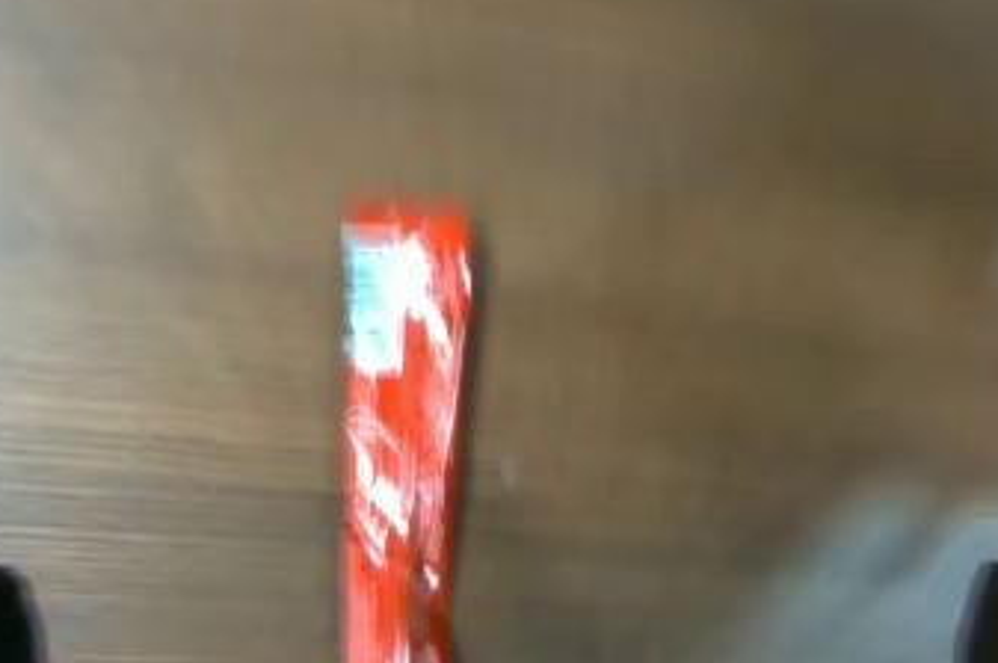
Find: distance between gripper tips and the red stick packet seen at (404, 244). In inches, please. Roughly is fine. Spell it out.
six inches

